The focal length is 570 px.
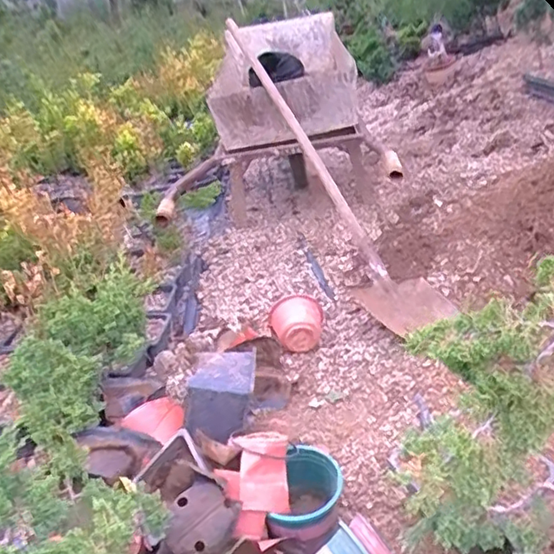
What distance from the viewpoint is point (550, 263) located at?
1.605 ft

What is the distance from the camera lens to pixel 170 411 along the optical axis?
1080mm

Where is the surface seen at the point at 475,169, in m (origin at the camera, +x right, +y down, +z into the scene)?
(0.752, -0.408, 2.176)

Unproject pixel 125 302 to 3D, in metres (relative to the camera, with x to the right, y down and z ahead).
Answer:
(-0.315, 0.053, 1.189)

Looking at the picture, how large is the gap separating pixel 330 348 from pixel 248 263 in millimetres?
625

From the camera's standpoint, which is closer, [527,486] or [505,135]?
[527,486]

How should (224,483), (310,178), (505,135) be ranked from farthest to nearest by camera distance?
(310,178), (505,135), (224,483)

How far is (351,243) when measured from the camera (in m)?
2.002

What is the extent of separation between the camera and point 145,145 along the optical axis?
8.547ft

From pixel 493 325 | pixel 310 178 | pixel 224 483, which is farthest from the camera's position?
pixel 310 178

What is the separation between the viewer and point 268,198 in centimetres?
262.0

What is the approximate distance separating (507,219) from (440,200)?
15.79 inches

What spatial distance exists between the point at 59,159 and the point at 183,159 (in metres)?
0.567

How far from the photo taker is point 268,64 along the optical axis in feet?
7.059

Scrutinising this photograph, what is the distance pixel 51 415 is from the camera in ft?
3.363

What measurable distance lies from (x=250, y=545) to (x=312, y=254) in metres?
1.266

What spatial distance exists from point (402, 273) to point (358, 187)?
3.448 feet

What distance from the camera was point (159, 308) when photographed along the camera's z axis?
150.7cm

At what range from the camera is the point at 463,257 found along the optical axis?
1629 mm

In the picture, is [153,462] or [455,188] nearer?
[153,462]

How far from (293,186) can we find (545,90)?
1163mm

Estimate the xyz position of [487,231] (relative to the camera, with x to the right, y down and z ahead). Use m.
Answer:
(0.618, -0.133, 1.686)

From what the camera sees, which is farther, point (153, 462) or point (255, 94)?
point (255, 94)
